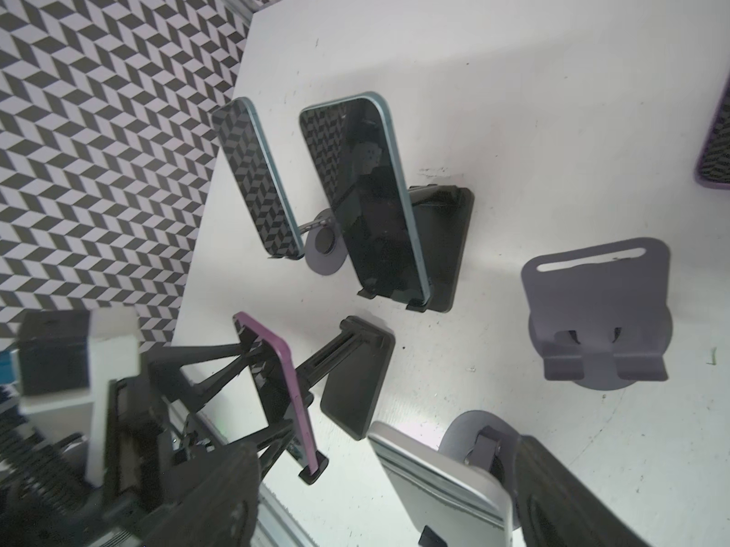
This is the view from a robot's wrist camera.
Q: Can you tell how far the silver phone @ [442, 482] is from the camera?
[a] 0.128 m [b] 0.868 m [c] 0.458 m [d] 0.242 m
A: a
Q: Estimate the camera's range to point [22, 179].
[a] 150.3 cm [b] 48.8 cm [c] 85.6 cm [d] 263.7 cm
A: b
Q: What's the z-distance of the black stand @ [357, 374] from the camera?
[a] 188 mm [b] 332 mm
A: b
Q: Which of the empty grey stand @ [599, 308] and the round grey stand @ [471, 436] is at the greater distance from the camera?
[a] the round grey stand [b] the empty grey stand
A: a
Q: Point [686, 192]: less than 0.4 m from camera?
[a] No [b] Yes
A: b
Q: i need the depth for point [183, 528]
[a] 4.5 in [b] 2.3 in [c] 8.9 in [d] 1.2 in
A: b
